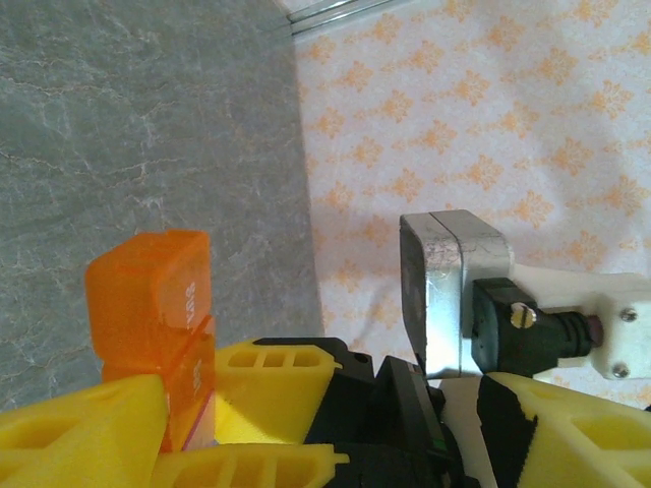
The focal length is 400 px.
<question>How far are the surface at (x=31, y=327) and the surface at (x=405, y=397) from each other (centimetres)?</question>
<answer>My estimate is 22.9 centimetres.</answer>
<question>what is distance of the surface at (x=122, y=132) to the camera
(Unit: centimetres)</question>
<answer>Somewhere near 32.3 centimetres.</answer>
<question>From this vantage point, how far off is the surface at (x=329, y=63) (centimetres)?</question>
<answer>Around 74.2 centimetres.</answer>
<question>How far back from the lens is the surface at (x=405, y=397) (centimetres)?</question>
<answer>It's about 13.5 centimetres away.</answer>
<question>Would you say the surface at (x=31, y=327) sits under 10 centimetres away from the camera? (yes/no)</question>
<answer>No</answer>
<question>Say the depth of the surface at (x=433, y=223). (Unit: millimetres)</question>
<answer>Maybe 120 millimetres.</answer>
